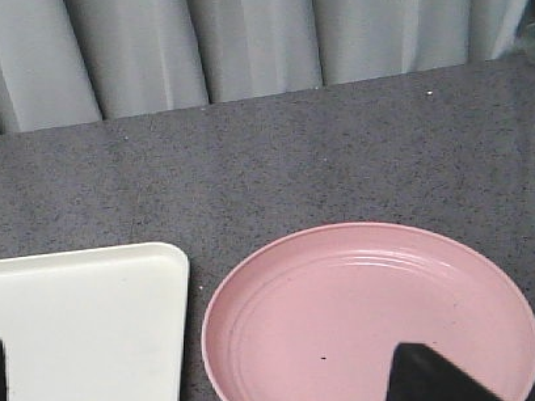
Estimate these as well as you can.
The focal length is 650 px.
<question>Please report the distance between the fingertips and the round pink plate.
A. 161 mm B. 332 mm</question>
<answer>B</answer>
